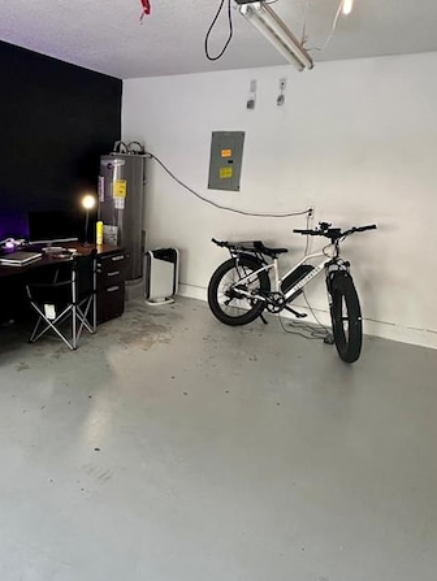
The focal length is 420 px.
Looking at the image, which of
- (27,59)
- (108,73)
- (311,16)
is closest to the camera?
(311,16)

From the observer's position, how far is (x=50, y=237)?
3922 mm

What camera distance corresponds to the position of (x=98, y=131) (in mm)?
4815

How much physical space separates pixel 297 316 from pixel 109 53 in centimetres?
318

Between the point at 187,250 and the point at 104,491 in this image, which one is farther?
the point at 187,250

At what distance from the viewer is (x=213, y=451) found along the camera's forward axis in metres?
2.39

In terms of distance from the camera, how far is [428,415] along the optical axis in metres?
3.08

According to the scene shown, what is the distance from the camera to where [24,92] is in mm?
3744

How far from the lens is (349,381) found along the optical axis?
11.2ft

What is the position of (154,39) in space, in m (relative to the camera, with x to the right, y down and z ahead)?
(-0.58, -2.18, 3.49)

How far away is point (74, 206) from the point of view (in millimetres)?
4627

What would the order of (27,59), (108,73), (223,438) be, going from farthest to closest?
(108,73)
(27,59)
(223,438)

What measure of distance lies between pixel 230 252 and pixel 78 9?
2632 millimetres

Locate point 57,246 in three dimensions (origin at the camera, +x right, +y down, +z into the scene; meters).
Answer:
(-1.58, -0.44, 3.86)

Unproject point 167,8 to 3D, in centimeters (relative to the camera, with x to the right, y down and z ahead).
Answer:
(-37, -196, 280)

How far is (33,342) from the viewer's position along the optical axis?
3472 millimetres

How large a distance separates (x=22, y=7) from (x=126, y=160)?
6.96 feet

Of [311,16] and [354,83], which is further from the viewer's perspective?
[354,83]

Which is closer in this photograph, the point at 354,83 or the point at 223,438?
the point at 223,438

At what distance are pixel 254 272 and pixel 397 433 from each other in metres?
1.94

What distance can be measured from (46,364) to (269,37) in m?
2.78

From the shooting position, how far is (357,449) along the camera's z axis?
102 inches

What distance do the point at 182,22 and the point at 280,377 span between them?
279 centimetres
